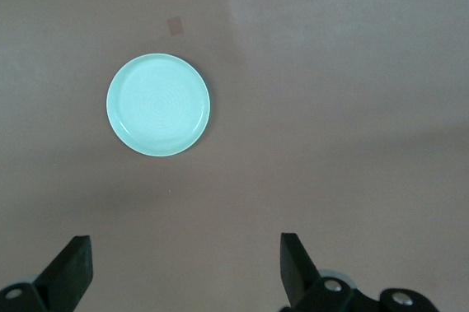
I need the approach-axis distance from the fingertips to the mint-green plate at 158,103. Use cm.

42.4 cm ahead.

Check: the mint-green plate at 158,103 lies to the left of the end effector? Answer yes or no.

yes

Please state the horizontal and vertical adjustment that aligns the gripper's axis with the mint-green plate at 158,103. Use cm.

It's 8.0 cm left and 5.5 cm up in the gripper's frame.

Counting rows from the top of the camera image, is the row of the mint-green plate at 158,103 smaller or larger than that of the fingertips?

The row number is smaller for the mint-green plate at 158,103.

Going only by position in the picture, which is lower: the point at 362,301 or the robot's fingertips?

In the picture, the point at 362,301 appears lower than the robot's fingertips.

